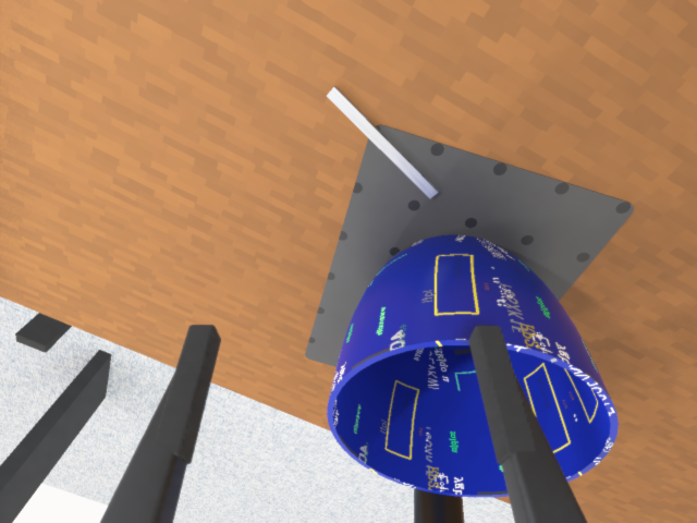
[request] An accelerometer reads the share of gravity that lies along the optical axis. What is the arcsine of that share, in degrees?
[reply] 52
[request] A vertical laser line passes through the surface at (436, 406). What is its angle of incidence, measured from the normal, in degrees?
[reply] 82
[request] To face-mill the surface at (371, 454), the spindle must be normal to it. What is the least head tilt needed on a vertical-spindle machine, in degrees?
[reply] 90
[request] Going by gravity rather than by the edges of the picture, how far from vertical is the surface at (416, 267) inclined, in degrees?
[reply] 9
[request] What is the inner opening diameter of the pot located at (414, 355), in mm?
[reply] 212
